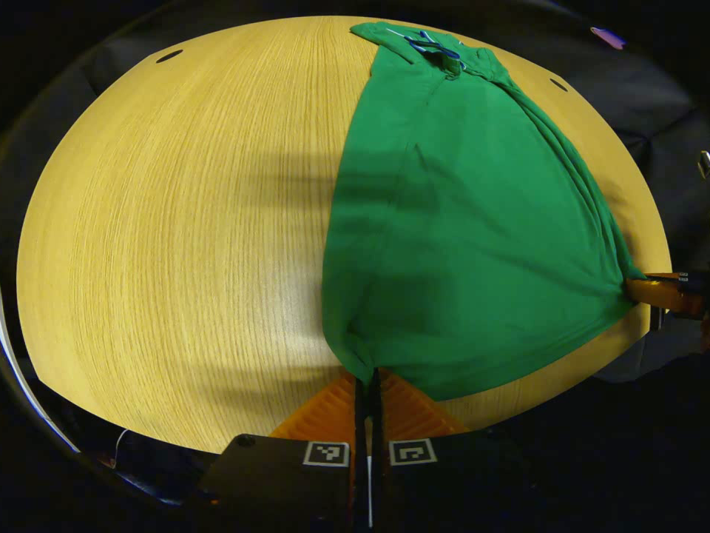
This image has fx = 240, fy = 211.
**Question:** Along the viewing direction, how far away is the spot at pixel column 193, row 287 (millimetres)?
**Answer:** 145 mm

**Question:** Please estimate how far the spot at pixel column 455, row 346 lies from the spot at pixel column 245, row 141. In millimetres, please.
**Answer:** 262 mm

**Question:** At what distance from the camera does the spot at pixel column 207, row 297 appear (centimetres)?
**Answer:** 14.6 cm

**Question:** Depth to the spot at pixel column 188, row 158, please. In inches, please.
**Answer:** 6.1 in

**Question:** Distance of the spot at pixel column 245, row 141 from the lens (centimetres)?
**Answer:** 16.7 cm

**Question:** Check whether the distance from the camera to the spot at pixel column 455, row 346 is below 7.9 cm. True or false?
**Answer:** false

